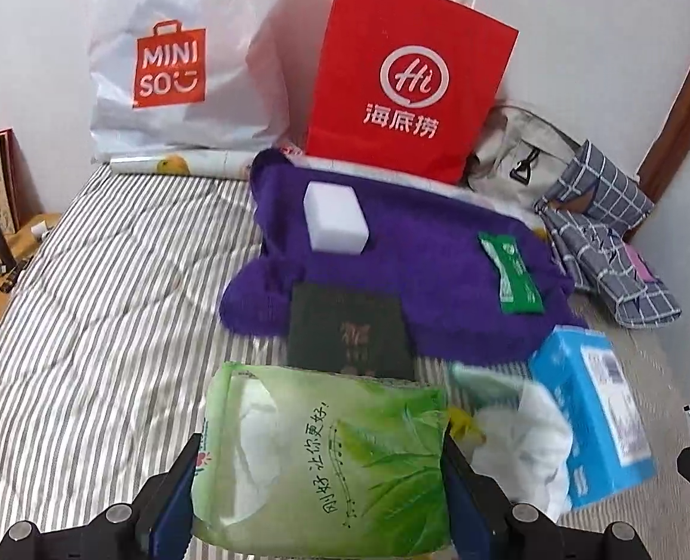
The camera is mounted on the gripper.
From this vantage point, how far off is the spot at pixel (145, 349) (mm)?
about 243 millimetres
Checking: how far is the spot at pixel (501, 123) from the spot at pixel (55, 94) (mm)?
about 710 millimetres
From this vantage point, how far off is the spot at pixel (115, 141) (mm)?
about 371 millimetres
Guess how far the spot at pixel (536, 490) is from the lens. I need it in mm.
about 199 millimetres
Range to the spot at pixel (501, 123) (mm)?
about 478 millimetres
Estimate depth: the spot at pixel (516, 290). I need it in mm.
about 380 millimetres
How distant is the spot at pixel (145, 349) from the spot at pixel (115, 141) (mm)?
about 296 millimetres
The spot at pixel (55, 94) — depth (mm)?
about 416 millimetres
